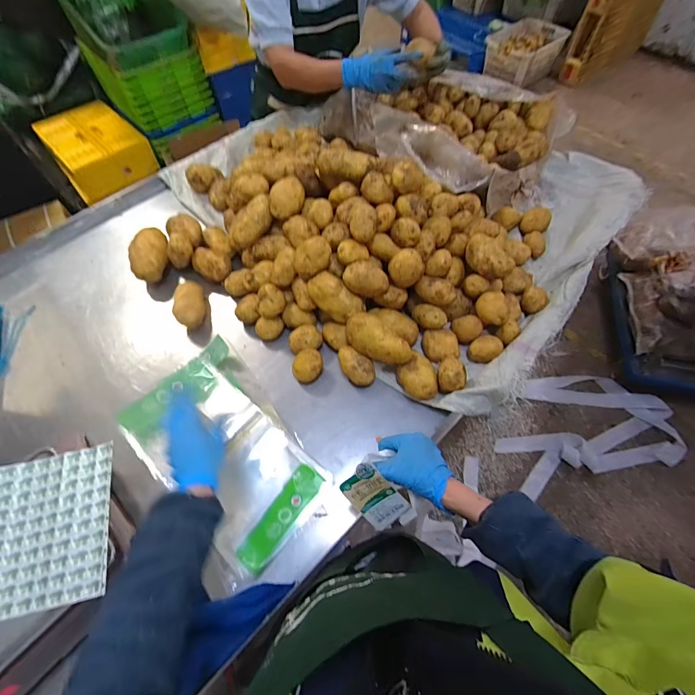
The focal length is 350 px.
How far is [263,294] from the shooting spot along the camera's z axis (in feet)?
2.464

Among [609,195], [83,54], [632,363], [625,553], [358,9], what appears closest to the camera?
[609,195]

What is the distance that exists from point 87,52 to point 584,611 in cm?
272.6

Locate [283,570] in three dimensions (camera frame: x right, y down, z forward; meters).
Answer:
(-0.105, 0.367, 0.581)

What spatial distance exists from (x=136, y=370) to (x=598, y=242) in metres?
1.057

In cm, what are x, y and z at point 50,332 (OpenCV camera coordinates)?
(-68.7, -3.6, 81.6)

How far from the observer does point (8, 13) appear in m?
1.585

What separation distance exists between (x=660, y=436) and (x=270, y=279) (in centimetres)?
156.1

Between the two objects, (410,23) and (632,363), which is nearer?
(410,23)

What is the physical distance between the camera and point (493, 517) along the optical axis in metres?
0.423

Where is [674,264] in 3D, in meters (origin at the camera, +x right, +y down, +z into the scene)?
(1.079, -0.275, 1.152)

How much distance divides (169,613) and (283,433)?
1.130 feet

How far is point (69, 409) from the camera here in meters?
0.746

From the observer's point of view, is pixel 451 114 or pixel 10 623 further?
pixel 451 114

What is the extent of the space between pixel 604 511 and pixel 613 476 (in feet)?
0.442

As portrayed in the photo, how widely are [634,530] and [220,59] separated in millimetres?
2615

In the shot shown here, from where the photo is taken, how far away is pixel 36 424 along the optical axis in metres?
0.729

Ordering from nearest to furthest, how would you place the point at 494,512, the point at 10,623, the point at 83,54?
the point at 494,512 < the point at 10,623 < the point at 83,54

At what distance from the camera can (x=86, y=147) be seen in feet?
5.676

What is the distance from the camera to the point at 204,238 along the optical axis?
2.982 feet

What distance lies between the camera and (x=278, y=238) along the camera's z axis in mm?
820

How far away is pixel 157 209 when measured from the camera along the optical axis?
1.066 metres

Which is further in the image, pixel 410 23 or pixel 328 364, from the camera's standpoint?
pixel 410 23
